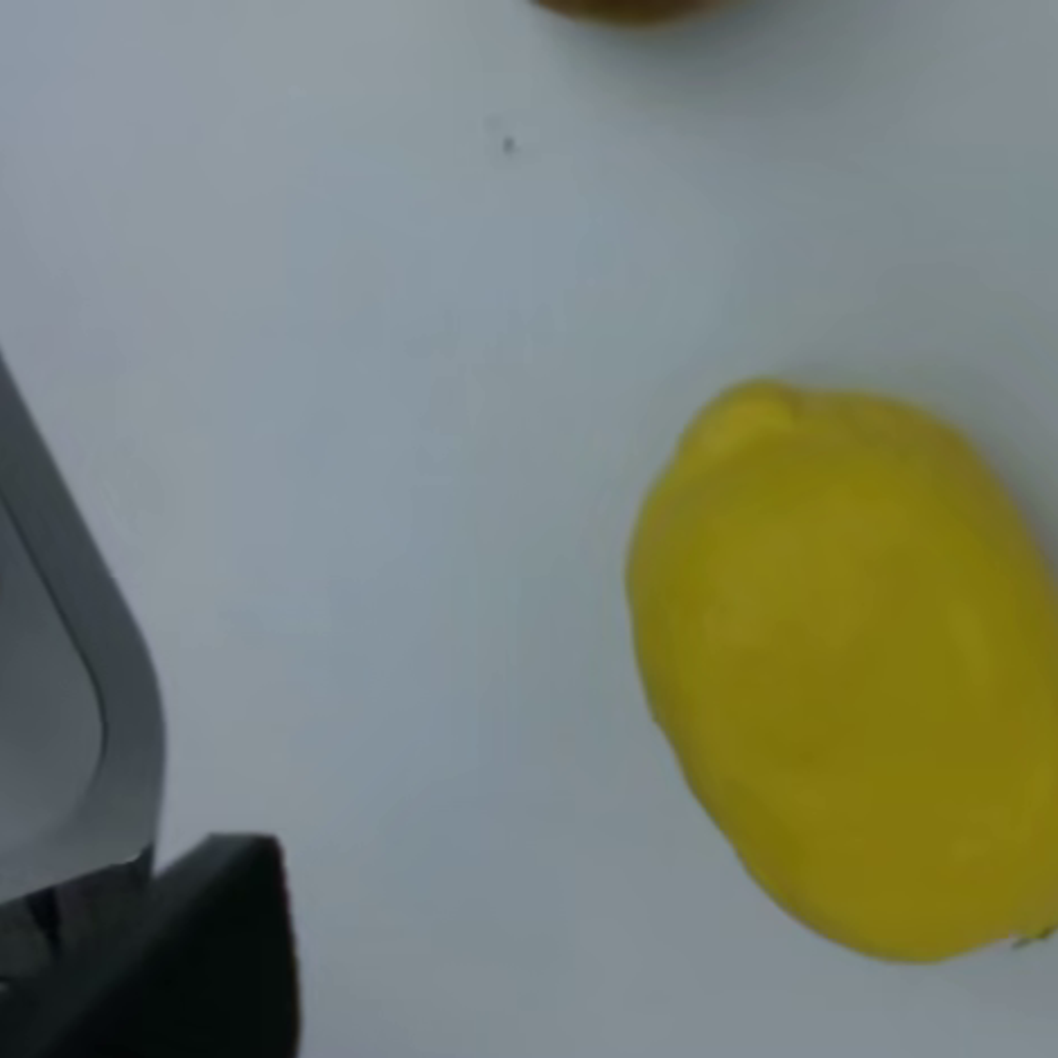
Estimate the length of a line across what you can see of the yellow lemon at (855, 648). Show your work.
True size ≈ 9.0 cm
Opposite edges: (722, 396), (1007, 937)
Size in the image = √((1007 - 722)² + (937 - 396)²) = 611 px
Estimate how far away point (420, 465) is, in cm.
23.0
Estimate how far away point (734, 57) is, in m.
0.21
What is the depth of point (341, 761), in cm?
24.7
